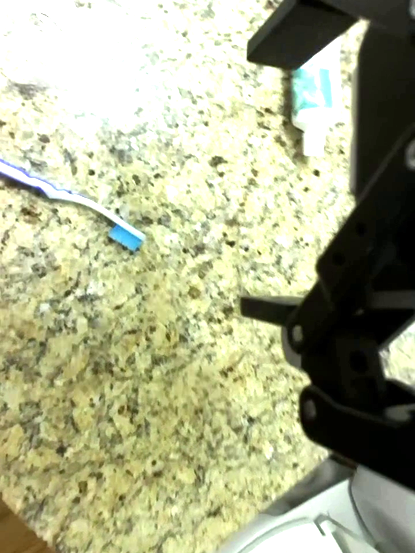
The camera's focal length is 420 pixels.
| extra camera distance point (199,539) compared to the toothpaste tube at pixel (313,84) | 0.08 metres. |
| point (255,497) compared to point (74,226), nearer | Point (74,226). |
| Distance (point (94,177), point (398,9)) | 0.26 metres. |
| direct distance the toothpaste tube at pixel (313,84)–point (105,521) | 0.39 metres. |
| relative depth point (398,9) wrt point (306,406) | -0.04 metres. |
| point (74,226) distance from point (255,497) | 0.30 metres. |
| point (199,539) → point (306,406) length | 0.36 metres. |
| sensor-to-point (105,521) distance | 0.36 metres. |
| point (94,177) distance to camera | 0.30 metres. |
